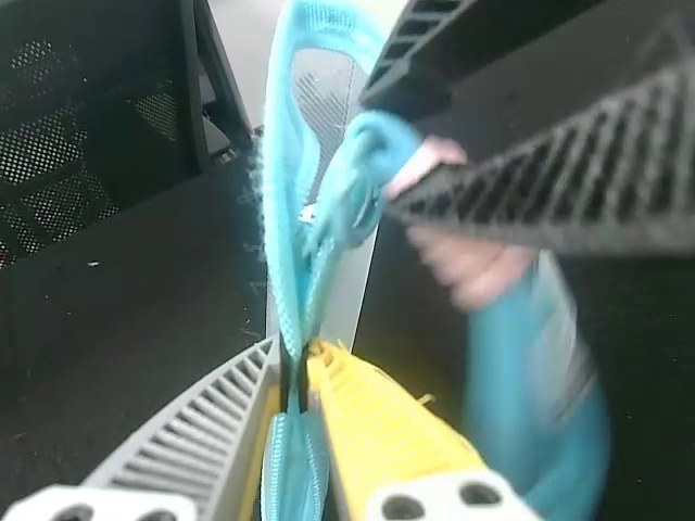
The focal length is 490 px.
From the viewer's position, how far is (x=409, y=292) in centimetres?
33.7

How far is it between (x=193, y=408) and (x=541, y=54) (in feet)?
1.774

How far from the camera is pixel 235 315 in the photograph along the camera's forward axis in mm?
356

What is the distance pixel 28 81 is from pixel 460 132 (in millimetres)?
374

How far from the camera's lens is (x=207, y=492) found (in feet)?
0.254

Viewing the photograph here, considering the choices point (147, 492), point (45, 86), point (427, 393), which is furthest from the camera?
point (45, 86)

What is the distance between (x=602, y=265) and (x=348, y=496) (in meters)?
0.301

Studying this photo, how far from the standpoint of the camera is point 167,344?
0.350 meters

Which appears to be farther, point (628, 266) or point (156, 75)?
point (156, 75)

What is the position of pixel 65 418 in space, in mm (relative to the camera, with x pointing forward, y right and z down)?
(325, -177, 108)

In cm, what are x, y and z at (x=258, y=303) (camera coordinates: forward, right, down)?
(36.0, -5.6, 3.6)

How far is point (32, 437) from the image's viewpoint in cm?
32.0

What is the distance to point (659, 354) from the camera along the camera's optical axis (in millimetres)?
273

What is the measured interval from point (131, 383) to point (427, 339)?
0.199m

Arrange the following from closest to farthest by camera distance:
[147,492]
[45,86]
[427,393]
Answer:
1. [147,492]
2. [427,393]
3. [45,86]

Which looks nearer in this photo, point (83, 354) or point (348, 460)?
point (348, 460)

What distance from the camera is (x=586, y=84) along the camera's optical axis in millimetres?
465

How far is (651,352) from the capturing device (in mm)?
275

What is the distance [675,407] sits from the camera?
25.3 cm

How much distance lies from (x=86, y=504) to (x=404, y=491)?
0.044 m

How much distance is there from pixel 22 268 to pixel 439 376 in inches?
15.07

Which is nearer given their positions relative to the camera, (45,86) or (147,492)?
(147,492)

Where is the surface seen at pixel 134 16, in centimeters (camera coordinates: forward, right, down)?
(42.0, -17.1, -20.1)
